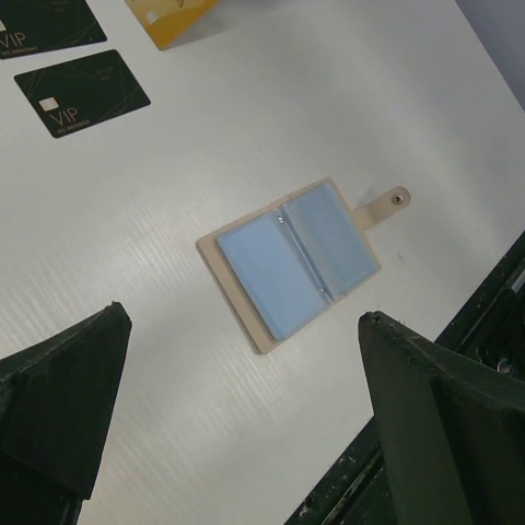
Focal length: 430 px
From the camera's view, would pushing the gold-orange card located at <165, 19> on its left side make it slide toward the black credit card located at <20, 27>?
no

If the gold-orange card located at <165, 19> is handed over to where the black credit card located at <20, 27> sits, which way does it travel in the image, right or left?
left

